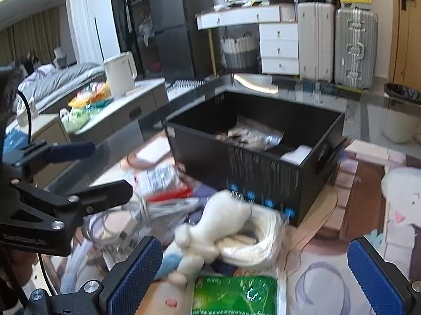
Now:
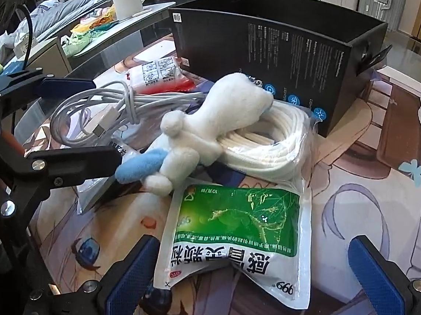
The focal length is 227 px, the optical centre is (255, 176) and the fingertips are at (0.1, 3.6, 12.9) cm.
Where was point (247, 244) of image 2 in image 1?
[241, 314]
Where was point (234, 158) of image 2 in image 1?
[228, 257]
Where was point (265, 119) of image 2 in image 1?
[249, 222]
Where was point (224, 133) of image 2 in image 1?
[219, 238]
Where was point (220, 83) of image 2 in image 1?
[211, 201]
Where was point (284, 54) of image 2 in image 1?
[257, 171]
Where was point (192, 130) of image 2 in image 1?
[197, 240]
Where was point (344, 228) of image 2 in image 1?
[313, 296]
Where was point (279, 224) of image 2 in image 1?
[262, 299]
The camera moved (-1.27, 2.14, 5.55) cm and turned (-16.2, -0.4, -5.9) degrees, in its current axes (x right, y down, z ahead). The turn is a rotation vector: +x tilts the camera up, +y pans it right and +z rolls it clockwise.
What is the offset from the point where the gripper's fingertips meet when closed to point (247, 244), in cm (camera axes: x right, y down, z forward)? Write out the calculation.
Same point in image 1: (241, 314)
Lens distortion: too large to triangulate
Depth ≈ 10.0 cm
Right of the camera = (x − centre x) × depth ÷ focal length = (247 − 255) × 10.0 ÷ 227 = -0.4 cm
Down from the camera = (y − centre y) × depth ÷ focal length = (244 − 176) × 10.0 ÷ 227 = 3.0 cm
From the fingertips = (right, down, depth) − fingertips = (-0.4, 3.0, 10.0) − (0.1, 3.6, 12.9) = (-0.5, -0.6, -2.9) cm
Between the fingers? maybe
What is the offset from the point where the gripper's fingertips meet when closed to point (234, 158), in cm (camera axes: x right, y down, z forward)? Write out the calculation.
Same point in image 1: (228, 257)
Lens distortion: too large to triangulate
Depth ≈ 12.6 cm
Right of the camera = (x − centre x) × depth ÷ focal length = (234 − 255) × 12.6 ÷ 227 = -1.2 cm
Down from the camera = (y − centre y) × depth ÷ focal length = (158 − 176) × 12.6 ÷ 227 = -1.0 cm
From the fingertips = (right, down, depth) − fingertips = (-1.2, -1.0, 12.6) − (0.1, 3.6, 12.9) = (-1.3, -4.6, -0.3) cm
Between the fingers? no
